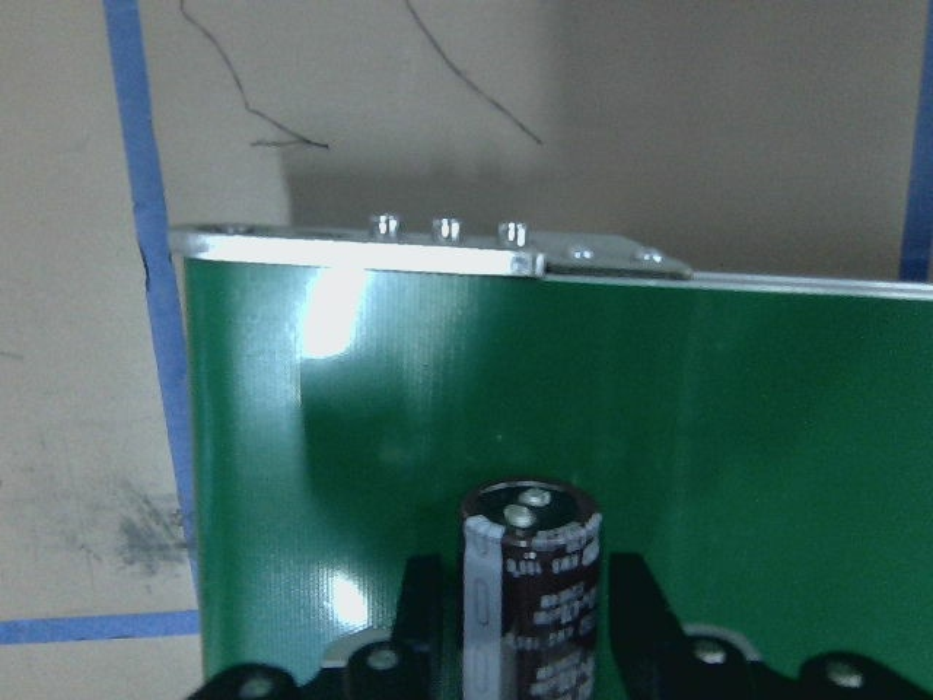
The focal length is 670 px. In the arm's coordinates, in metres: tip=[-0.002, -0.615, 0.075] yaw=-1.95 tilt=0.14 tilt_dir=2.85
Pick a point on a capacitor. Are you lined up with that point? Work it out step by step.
Capacitor: at (529, 528)
Spot straight below the gripper: (522, 594)
Offset right in the picture ≈ -0.001 m
Offset up in the picture ≈ 0.030 m
Picture right, in the arm's axes = (cos(yaw), sin(yaw)) = (cos(-1.95), sin(-1.95)) = (-0.370, -0.929)
Picture up, in the arm's axes = (-sin(yaw), cos(yaw)) = (0.929, -0.370)
Move = offset right × picture right + offset up × picture up = -0.001 × (-0.370, -0.929) + 0.030 × (0.929, -0.370) = (0.028, -0.010) m
Target = tip + move = (-0.002, -0.615) + (0.028, -0.010) = (0.026, -0.625) m
Distance to move = √(0.028² + (-0.010)²) = 0.030 m
Lined up (within 0.02 m)? 0.030 ≥ 0.02, so no
